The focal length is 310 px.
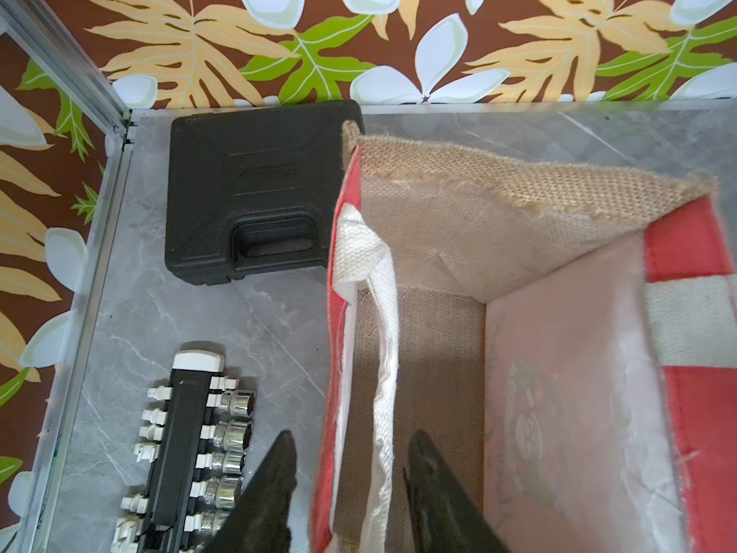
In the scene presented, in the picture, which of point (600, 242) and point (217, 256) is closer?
point (600, 242)

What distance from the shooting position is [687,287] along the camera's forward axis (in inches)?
6.14

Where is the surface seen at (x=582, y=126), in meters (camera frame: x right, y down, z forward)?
(0.312, -0.206, 0.471)

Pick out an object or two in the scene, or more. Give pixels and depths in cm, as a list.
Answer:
- flat black plastic case [254,191]: 33.2 cm

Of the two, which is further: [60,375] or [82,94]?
[82,94]

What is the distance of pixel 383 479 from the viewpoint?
13.1 cm

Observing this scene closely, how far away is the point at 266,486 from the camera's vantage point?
7.0 centimetres

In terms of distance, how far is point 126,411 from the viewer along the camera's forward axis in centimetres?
32.0

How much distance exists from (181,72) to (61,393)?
1.366 ft

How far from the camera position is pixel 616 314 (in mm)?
187

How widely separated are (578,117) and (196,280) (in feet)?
1.871

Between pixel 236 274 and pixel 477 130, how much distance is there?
1.255 feet

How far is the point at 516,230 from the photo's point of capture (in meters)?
0.203

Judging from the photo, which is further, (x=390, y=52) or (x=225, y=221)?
(x=390, y=52)

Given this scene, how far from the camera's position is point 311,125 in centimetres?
36.2

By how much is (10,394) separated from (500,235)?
1.655 feet

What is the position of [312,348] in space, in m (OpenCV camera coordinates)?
(-0.066, 0.077, 0.353)

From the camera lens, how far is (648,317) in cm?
16.9
